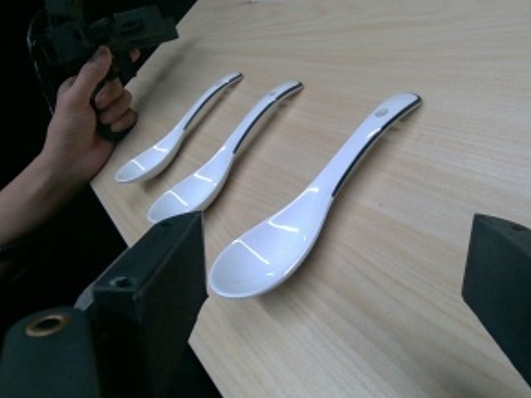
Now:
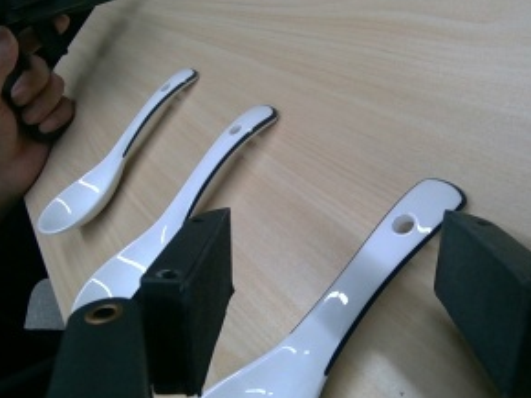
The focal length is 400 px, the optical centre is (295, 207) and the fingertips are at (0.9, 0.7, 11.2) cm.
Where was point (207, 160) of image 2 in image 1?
[249, 116]
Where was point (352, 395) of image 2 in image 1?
[349, 215]
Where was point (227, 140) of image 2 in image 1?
[266, 99]
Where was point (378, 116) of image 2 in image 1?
[369, 72]
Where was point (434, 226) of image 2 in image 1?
[399, 111]
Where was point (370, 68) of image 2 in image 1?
[365, 49]
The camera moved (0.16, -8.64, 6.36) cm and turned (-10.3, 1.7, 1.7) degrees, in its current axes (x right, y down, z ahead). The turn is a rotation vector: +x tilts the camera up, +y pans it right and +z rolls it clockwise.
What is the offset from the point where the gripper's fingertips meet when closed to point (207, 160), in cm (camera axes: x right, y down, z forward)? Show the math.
Match in image 1: (249, 116)
Lens distortion: small
Corrected for the turn = (249, 116) rotated by (10.3, -1.7, -1.7) degrees = (230, 37)
Disparity in y = 37 − 160 = -123 px
Pixels from centre = 37 − 207 = -170 px
Depth = (focal length × move down − pixels from centre × move ahead) ÷ disparity = (400 × (-8.64) − (-170) × 6.36) ÷ (-123) = (-3456 − (-1081.2)) ÷ (-123) = -2374.8 ÷ (-123) = 19.3 cm
Right of the camera = (x − centre x) × depth ÷ focal length = (207 − 295) × 19.3 ÷ 400 = -4.2 cm
Down from the camera = (y − centre y) × depth ÷ focal length = (160 − 207) × 19.3 ÷ 400 = -2.3 cm
Offset = (right, down, depth) − fingertips = (-4.2, -2.3, 19.3) − (0.9, 0.7, 11.2) = (-5.1, -3.0, 8.1) cm
Between the fingers? no
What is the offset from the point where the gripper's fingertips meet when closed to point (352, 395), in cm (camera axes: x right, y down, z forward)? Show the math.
Match in image 1: (349, 215)
Lens distortion: small
Corrected for the turn = (349, 215) rotated by (10.3, -1.7, -1.7) degrees = (337, 141)
Disparity in y = 141 − 395 = -254 px
Pixels from centre = 141 − 207 = -66 px
Depth = (focal length × move down − pixels from centre × move ahead) ÷ disparity = (400 × (-8.64) − (-66) × 6.36) ÷ (-254) = (-3456 − (-419.76)) ÷ (-254) = -3036.24 ÷ (-254) = 12.0 cm
Right of the camera = (x − centre x) × depth ÷ focal length = (352 − 295) × 12.0 ÷ 400 = 1.7 cm
Down from the camera = (y − centre y) × depth ÷ focal length = (395 − 207) × 12.0 ÷ 400 = 5.6 cm
Offset = (right, down, depth) − fingertips = (1.7, 5.6, 12.0) − (0.9, 0.7, 11.2) = (0.8, 4.9, 0.8) cm
Between the fingers? no
